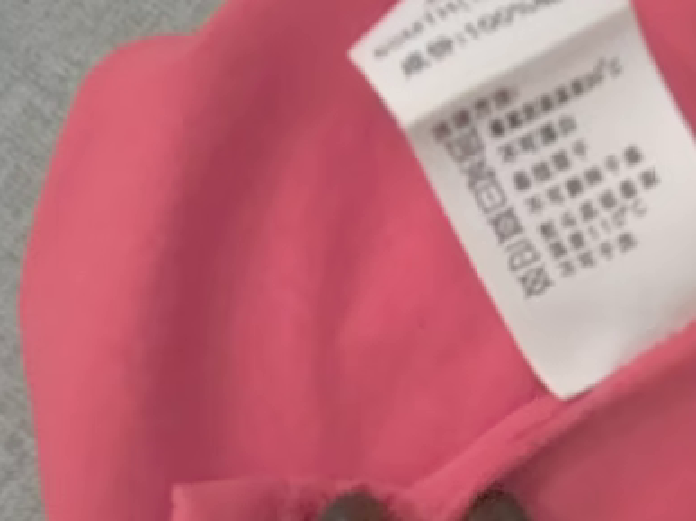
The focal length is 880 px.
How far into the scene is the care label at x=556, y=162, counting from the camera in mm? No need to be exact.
About 96 mm
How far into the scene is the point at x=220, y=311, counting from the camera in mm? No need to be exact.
About 107 mm
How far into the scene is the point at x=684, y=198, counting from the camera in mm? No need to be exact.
About 95 mm
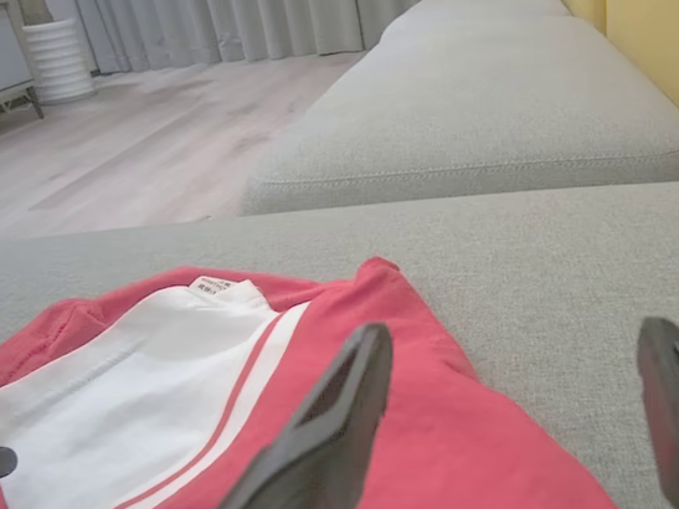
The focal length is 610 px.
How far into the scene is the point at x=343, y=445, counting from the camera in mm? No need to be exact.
About 85 mm
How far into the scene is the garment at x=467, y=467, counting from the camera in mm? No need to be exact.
About 196 mm
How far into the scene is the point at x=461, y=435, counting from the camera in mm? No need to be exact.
About 206 mm
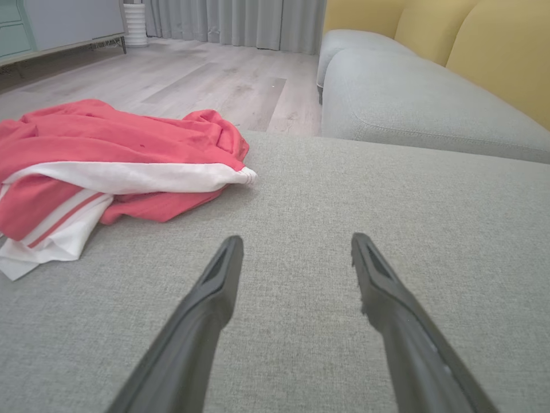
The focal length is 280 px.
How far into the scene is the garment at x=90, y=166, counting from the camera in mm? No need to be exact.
About 230 mm
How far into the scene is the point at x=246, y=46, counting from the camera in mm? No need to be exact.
About 3554 mm
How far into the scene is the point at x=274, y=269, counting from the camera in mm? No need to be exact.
About 212 mm
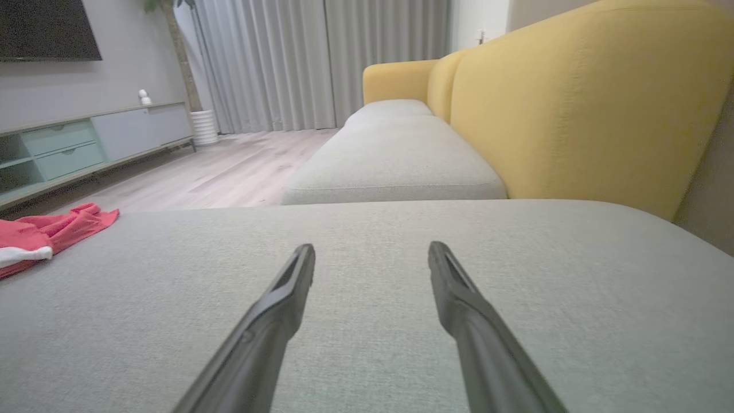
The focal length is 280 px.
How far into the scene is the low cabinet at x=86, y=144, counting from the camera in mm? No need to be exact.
About 1901 mm
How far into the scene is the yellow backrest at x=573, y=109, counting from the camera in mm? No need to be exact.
About 503 mm
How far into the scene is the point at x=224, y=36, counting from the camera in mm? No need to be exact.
About 3441 mm
